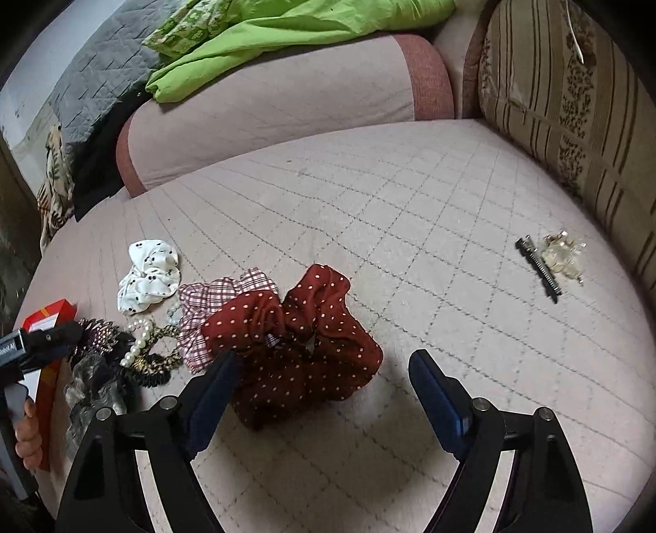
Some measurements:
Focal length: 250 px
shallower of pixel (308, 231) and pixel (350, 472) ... Pixel (350, 472)
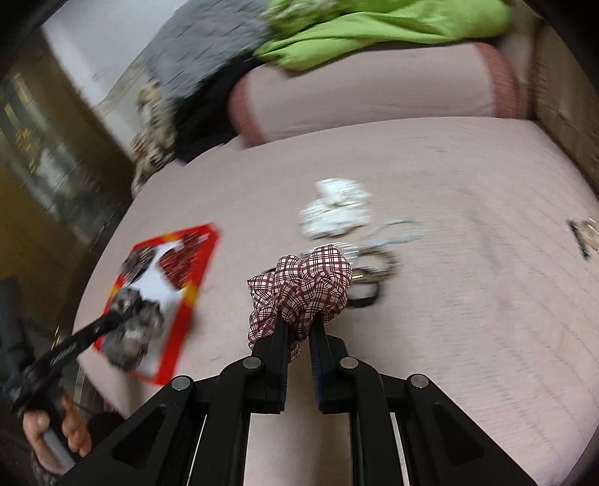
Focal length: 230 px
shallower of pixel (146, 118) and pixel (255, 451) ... Pixel (255, 451)
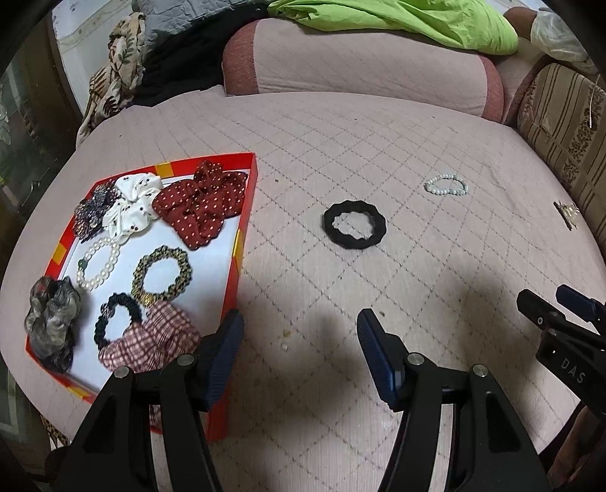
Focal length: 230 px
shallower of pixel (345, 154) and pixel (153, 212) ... Pixel (153, 212)
